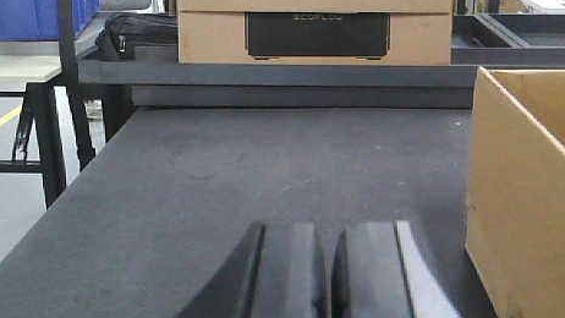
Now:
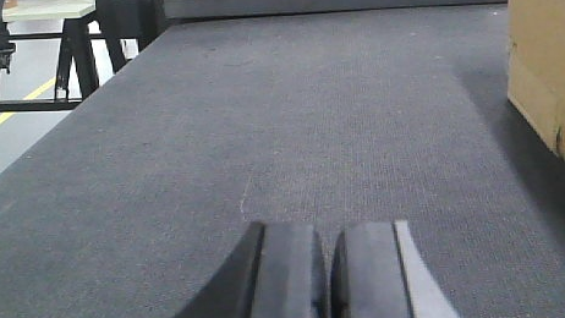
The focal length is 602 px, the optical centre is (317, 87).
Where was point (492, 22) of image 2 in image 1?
[454, 136]
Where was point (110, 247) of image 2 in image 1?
out of view
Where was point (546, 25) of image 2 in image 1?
[502, 212]
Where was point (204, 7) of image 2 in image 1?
[173, 97]
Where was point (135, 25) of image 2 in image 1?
[100, 91]
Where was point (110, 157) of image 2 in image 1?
[67, 306]
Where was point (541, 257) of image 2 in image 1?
out of view
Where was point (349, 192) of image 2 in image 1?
out of view
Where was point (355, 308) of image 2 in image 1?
on the gripper
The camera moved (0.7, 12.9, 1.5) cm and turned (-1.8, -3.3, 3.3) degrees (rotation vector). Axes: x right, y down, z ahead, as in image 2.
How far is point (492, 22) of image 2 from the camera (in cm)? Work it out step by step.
Same point in image 1: (454, 136)
Lens distortion: small
Without the rotation = (454, 136) rotated by (1.8, 3.3, -3.3) degrees = (493, 109)
Disparity in y = 109 - 22 = 87 px
Pixels from centre = 109 - 87 = 22 px
Depth = (focal length × move down - pixels from centre × move ahead) / disparity = (602 × 12.9 - 22 × 1.5) / 87 = (7765.8 - 33) / 87 = 7732.8 / 87 = 88.9 cm
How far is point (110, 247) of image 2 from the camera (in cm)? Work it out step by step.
Same point in image 1: out of view, so can't triangulate
Estimated depth ≈ 42.0 cm
